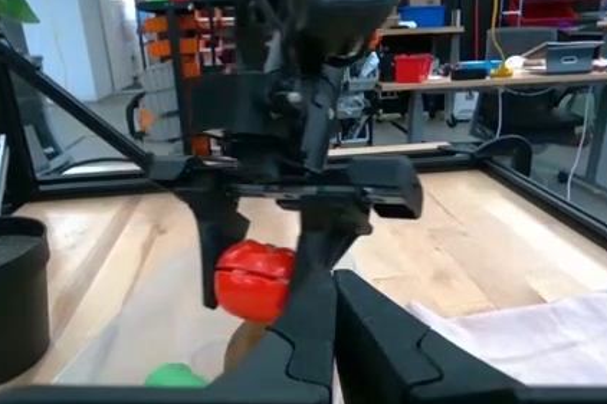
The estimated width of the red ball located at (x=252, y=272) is 0.044 m.
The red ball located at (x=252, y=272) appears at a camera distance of 0.270 m.
